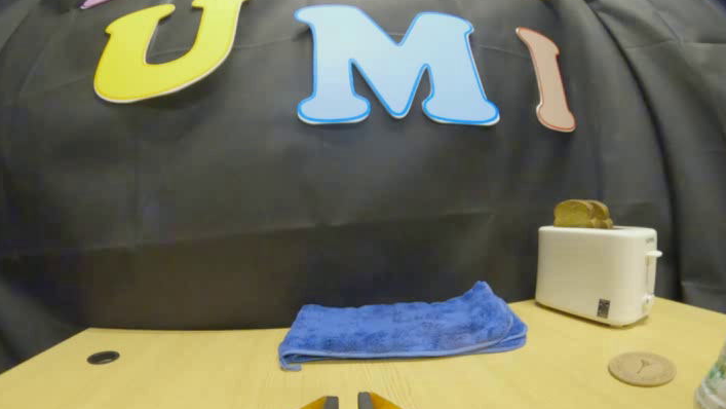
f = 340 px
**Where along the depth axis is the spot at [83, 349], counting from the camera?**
Relative to the camera, the spot at [83, 349] sits at a depth of 357 mm.

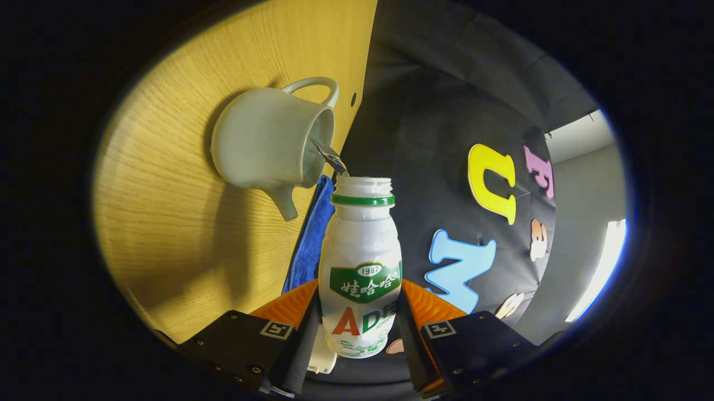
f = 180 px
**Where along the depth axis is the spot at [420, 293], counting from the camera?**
Relative to the camera, the spot at [420, 293] sits at a depth of 106 mm.

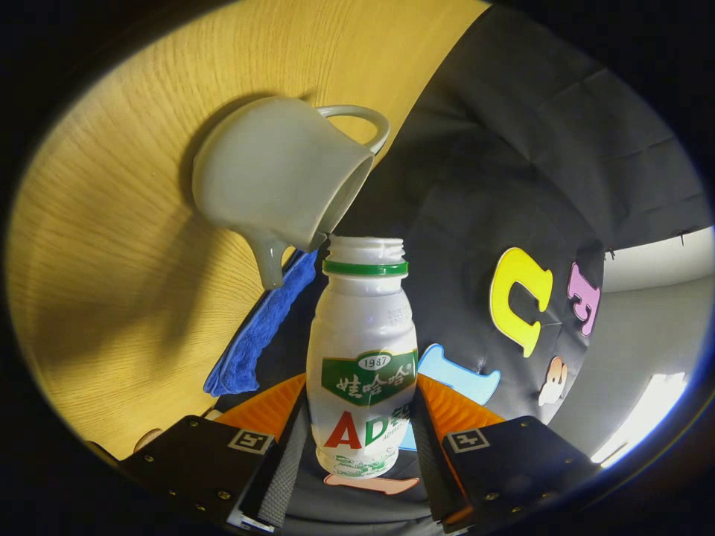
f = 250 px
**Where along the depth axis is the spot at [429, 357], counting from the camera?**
Relative to the camera, the spot at [429, 357] sits at a depth of 486 mm.

